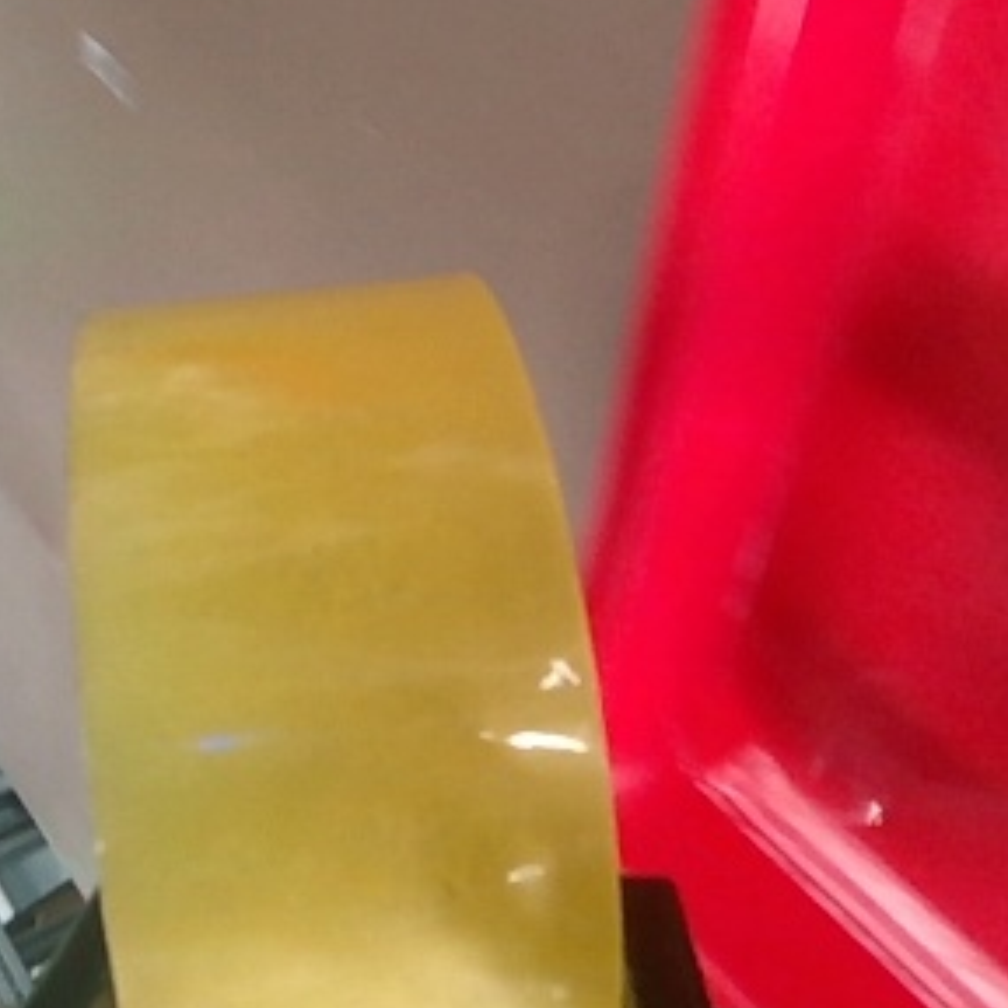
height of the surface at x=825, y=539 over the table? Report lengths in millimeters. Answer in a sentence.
Its height is 0 millimeters.
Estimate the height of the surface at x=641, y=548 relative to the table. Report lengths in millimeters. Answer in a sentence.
It's 26 millimeters up.
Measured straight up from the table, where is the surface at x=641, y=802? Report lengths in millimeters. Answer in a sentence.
Its height is 16 millimeters.
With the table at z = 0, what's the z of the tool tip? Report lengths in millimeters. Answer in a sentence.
I'd estimate 138 millimeters.
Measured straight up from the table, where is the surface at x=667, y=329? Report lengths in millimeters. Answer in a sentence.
Its height is 29 millimeters.
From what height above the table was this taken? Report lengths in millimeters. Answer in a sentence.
It's 202 millimeters up.
